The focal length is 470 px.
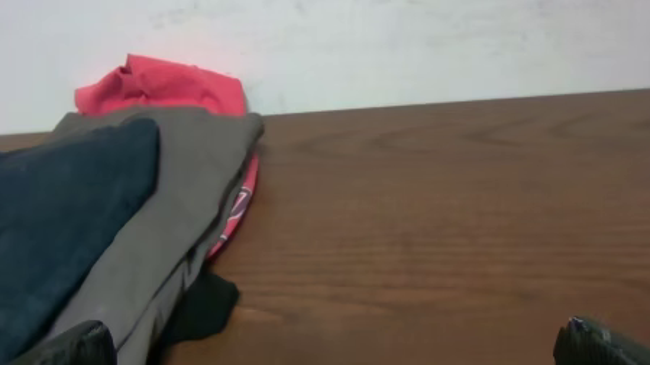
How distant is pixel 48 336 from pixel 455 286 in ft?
0.86

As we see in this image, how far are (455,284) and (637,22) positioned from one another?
0.46 m

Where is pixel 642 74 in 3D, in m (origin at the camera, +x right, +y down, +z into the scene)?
(0.416, -0.142, 0.599)

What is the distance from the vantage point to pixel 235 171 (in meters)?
0.42

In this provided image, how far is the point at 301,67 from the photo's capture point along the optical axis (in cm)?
59.0

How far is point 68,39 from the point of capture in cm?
57.0

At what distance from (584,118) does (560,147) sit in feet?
0.28

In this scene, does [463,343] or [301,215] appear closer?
[463,343]

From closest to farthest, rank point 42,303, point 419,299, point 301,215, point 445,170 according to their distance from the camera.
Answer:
point 42,303 → point 419,299 → point 301,215 → point 445,170

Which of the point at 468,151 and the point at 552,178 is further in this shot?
the point at 468,151

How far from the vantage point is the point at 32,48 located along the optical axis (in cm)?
57.5

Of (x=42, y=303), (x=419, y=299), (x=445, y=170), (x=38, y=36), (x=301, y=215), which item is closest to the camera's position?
(x=42, y=303)

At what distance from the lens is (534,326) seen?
0.979 feet

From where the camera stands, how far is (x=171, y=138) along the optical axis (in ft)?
1.55

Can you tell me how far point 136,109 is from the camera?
1.711 feet

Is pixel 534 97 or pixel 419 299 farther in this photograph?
pixel 534 97

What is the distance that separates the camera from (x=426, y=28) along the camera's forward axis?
0.57 m

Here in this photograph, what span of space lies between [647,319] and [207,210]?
0.32m

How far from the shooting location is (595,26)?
56.7 cm

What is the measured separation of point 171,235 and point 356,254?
0.463 ft

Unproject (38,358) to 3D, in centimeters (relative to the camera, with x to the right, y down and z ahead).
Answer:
(-4.5, 2.8, 7.5)

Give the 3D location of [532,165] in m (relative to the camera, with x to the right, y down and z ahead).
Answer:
(0.208, -0.017, 0.465)

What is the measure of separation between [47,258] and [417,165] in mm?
333
